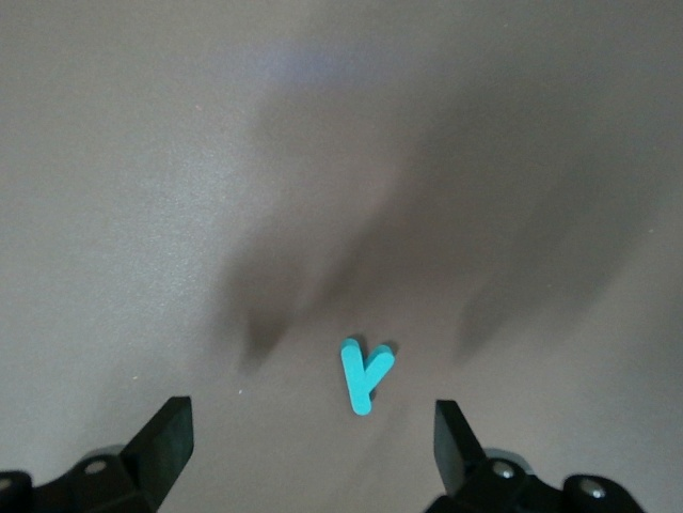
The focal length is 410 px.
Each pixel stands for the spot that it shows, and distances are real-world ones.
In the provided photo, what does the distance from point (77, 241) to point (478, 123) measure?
0.17 m

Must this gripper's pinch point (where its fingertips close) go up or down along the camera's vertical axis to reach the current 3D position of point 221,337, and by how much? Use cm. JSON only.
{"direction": "up", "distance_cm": 2.5}

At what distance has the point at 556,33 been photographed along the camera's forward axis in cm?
15.7

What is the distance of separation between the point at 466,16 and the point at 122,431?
233mm

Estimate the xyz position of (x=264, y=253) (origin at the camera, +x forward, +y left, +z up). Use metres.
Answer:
(0.174, 0.034, 0.002)

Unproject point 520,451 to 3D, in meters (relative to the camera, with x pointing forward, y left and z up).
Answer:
(0.203, -0.087, -0.096)

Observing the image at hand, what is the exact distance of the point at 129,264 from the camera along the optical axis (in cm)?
17.4

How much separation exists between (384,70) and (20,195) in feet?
0.51

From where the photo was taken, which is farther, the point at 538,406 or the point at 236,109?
the point at 538,406

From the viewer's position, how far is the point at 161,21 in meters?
0.15

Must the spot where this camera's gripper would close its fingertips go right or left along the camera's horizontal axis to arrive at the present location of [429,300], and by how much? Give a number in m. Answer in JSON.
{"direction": "right", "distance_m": 0.048}

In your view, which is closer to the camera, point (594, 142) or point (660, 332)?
point (594, 142)

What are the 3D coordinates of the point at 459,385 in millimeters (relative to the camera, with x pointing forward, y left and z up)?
(193, -54, -59)

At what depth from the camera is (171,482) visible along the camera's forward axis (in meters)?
0.13

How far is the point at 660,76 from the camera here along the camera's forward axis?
162mm

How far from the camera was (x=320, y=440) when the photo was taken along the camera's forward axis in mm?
198

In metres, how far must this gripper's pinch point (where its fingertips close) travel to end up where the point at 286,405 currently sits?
0.03

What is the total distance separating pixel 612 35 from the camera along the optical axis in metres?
0.16

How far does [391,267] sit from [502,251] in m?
0.05

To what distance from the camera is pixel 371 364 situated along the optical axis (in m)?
0.18

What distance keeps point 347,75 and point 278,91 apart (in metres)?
0.03

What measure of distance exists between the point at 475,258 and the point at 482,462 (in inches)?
3.53

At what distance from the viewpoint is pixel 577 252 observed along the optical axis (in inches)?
7.05

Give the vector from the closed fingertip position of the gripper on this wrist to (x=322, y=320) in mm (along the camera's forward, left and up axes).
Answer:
(19, -1, 32)

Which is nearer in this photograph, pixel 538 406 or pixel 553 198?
pixel 553 198
